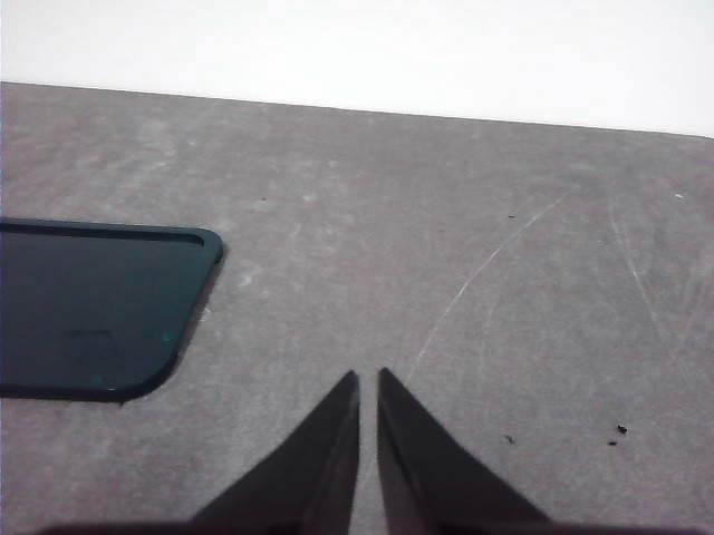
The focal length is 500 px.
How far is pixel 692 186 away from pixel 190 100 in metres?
0.615

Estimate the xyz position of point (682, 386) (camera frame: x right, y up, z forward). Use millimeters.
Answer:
(184, -70, 294)

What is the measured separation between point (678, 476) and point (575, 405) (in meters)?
0.056

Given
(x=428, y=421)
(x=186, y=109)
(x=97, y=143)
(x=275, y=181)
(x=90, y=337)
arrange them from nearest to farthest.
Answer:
(x=428, y=421) → (x=90, y=337) → (x=275, y=181) → (x=97, y=143) → (x=186, y=109)

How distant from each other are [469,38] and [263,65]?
262 millimetres

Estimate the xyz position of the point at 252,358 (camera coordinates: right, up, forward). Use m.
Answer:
(-0.064, -0.052, 0.285)

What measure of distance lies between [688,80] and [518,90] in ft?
0.717

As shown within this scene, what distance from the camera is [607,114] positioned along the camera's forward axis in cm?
68.1

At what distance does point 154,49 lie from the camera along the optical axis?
644 millimetres

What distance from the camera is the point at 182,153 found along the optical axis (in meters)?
0.520

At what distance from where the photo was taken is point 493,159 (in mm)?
578

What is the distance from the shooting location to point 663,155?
63.4cm

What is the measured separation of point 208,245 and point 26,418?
160mm

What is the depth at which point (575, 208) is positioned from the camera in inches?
19.09

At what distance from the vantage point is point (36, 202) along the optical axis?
41.2cm

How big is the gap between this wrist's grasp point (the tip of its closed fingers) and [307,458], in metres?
0.042

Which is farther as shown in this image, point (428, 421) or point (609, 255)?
point (609, 255)

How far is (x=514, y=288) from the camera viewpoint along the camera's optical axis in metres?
0.366

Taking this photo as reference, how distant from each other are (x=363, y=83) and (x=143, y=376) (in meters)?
0.513

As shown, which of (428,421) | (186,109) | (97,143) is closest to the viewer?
(428,421)

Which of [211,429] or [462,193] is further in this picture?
[462,193]

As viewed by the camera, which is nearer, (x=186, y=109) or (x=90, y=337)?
(x=90, y=337)

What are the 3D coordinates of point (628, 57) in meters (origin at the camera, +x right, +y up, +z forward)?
(0.332, 0.265, 0.640)

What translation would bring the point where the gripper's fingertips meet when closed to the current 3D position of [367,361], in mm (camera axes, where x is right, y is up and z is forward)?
(0, -26, 167)

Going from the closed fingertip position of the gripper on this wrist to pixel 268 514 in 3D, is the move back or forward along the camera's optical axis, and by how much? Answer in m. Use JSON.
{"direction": "back", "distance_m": 0.055}

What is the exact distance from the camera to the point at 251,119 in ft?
2.053

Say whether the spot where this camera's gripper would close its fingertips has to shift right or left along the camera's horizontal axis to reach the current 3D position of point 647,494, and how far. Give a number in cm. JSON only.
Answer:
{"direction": "right", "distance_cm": 12.9}
